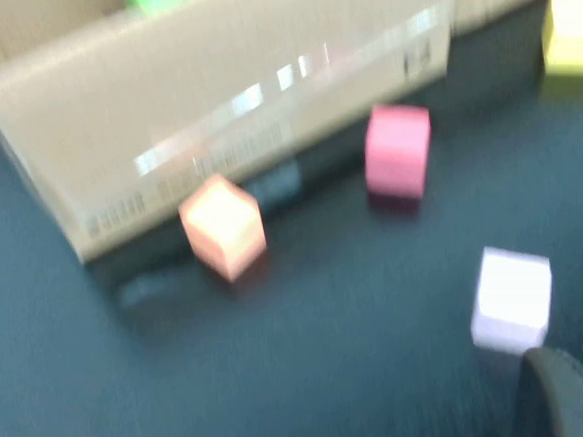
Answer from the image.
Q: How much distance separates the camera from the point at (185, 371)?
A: 41.0 cm
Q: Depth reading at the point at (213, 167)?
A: 46.6 cm
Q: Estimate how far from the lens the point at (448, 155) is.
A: 49.1 cm
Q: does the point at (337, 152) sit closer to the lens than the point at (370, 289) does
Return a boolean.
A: False
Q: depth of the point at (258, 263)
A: 45.2 cm
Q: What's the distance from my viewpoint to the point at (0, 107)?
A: 34.7 cm
